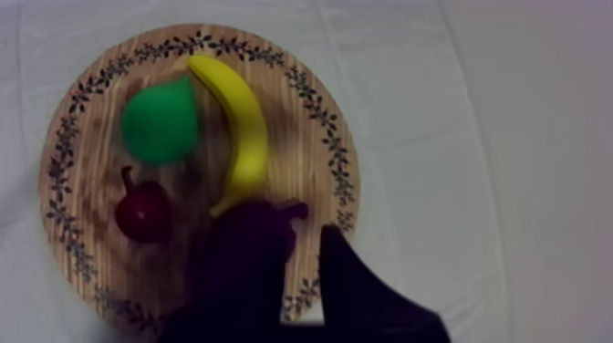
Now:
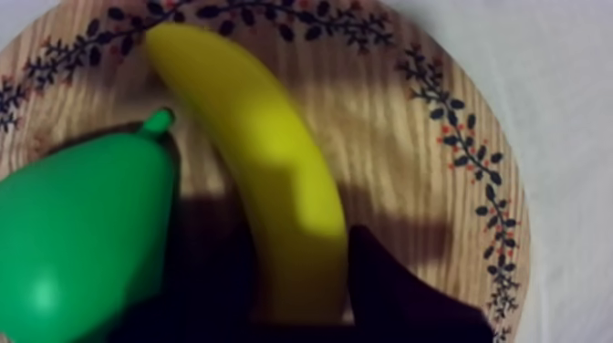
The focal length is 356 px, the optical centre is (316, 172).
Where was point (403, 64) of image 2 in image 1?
[288, 73]
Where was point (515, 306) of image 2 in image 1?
[352, 198]
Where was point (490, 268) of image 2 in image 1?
[332, 171]
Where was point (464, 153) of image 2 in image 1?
[315, 112]
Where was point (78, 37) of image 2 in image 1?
[160, 45]
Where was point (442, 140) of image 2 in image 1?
[304, 106]
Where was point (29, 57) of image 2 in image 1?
[136, 48]
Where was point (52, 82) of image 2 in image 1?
[146, 60]
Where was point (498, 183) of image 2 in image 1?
[334, 129]
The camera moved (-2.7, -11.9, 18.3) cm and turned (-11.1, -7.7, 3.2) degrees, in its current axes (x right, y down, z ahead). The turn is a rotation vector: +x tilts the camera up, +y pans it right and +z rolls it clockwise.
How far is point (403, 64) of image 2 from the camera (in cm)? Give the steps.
In image 1: (288, 73)
Lens distortion: too large to triangulate
Estimated depth ~ 14.0 cm
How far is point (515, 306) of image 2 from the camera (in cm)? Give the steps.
In image 1: (352, 198)
Lens distortion: too large to triangulate
Estimated depth ~ 16.3 cm
